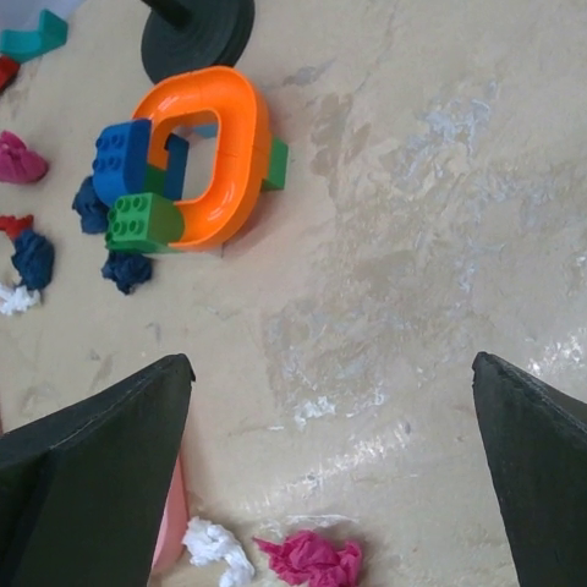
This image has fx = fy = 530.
Hand placement for shoving the green block at <144, 219> away from the gripper: left or right side of it, from the camera's view?
right

If the camera panned right, would the green block at <144, 219>'s distance from the centre of the view grow?
yes

Scanning the gripper right-to-left across the camera view, does it line up with the blue block at <122, 143> before or after crossing where it is now?
after

